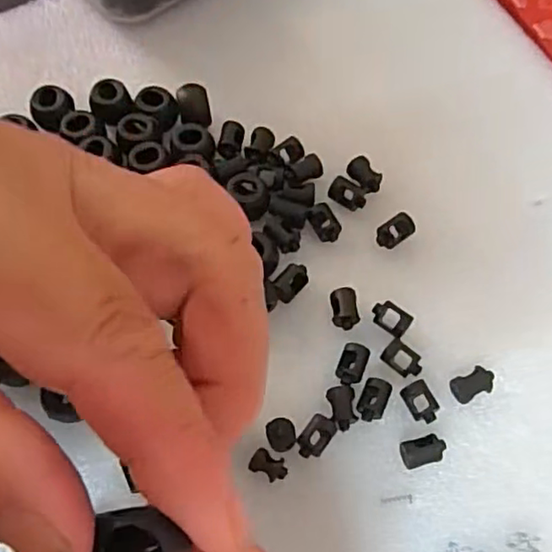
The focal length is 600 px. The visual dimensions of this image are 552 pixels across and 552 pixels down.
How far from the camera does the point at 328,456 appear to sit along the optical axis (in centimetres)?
19.9

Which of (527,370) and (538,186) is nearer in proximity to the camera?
(527,370)

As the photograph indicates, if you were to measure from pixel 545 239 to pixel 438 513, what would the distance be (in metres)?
0.120

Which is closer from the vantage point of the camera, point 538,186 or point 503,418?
point 503,418

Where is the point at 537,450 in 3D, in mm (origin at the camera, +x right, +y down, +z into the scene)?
(93, 63, 201)

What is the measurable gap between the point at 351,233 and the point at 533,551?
13.4 cm

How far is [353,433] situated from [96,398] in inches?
5.00

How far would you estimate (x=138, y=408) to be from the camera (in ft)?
0.310

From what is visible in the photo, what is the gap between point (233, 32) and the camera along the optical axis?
302 mm

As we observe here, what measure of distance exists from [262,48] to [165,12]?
4.9 cm

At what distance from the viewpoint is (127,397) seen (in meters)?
0.095

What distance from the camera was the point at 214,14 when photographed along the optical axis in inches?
12.17

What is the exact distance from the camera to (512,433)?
20.4 cm

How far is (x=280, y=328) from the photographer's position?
0.224m

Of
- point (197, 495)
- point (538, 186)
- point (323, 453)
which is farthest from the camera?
point (538, 186)

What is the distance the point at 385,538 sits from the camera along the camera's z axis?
0.186m

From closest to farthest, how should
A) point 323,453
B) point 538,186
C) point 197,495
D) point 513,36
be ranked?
point 197,495 < point 323,453 < point 538,186 < point 513,36

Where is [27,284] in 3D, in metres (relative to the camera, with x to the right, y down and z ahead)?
(-0.039, 0.003, 0.097)

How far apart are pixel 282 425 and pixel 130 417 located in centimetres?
11.0

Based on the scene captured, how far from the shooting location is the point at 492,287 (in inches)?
9.26

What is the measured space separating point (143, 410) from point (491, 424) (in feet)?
0.500

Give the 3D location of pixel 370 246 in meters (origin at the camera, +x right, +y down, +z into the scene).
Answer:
(0.038, -0.009, 0.240)
